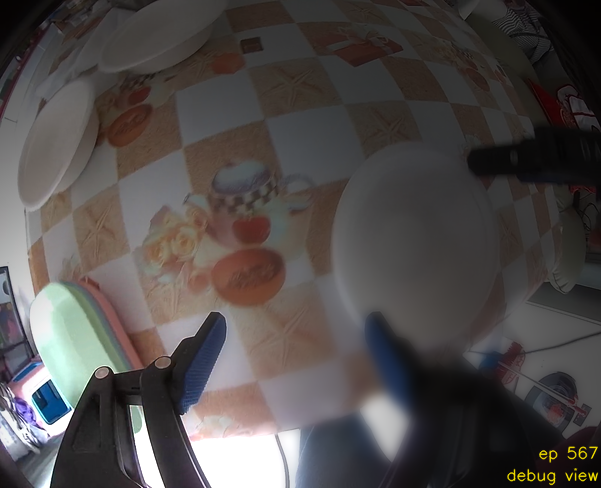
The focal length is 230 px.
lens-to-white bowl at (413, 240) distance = 18 cm
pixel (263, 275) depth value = 18 cm
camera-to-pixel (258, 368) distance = 18 cm
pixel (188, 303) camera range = 17 cm
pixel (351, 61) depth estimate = 17 cm
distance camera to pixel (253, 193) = 18 cm
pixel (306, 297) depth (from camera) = 18 cm
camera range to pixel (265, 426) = 19 cm
